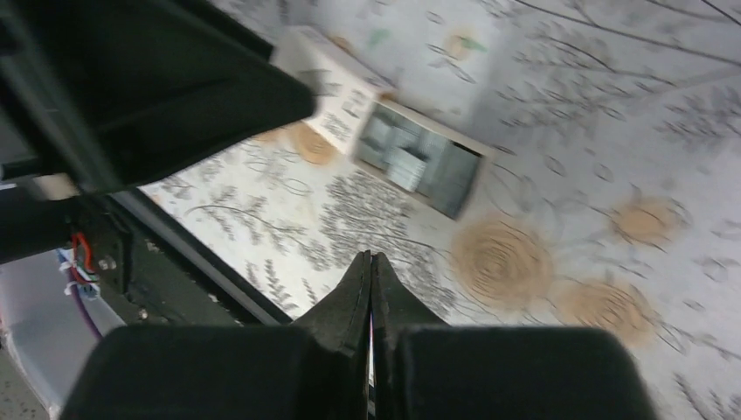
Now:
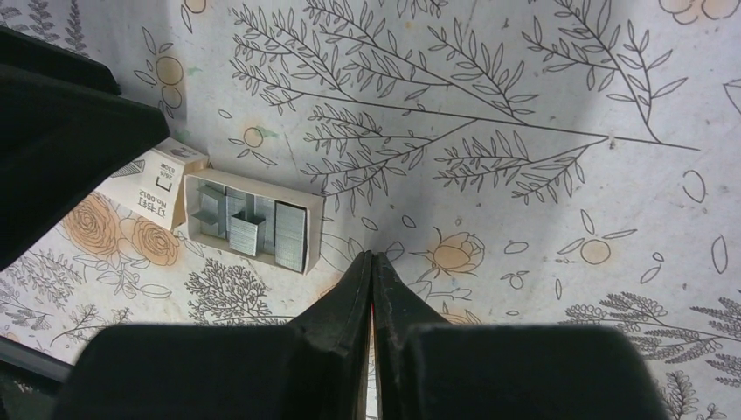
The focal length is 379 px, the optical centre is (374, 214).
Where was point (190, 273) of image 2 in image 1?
[336, 176]
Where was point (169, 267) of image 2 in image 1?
[319, 166]
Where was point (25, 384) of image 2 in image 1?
[154, 244]
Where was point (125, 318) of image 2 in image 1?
[259, 206]
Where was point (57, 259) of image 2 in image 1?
hidden
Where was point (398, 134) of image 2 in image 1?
[632, 70]
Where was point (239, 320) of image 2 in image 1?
[370, 235]
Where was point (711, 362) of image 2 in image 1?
out of view
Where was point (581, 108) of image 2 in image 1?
out of view
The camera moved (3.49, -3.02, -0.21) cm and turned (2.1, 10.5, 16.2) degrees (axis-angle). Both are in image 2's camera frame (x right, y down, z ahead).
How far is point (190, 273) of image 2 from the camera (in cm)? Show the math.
In image 1: (336, 176)
Lens distortion: small
With the camera's turn undone = (336, 176) rotated by (-2.1, -10.5, -16.2) degrees = (257, 211)
Parallax in x = 257 - 190 = 67 px
Pixels from centre = 257 - 374 = -117 px
Depth = (focal length × move right - pixels from centre × move ahead) / parallax = (379 × 3.49 - (-117) × (-0.21)) / 67 = (1322.71 - 24.57) / 67 = 1298.14 / 67 = 19.4 cm
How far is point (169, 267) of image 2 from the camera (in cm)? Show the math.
In image 1: (319, 166)
Lens distortion: small
With the camera's turn undone = (319, 166) rotated by (-2.1, -10.5, -16.2) degrees = (237, 206)
Parallax in x = 237 - 169 = 68 px
Pixels from centre = 237 - 374 = -137 px
Depth = (focal length × move right - pixels from centre × move ahead) / parallax = (379 × 3.49 - (-137) × (-0.21)) / 68 = (1322.71 - 28.77) / 68 = 1293.94 / 68 = 19.0 cm
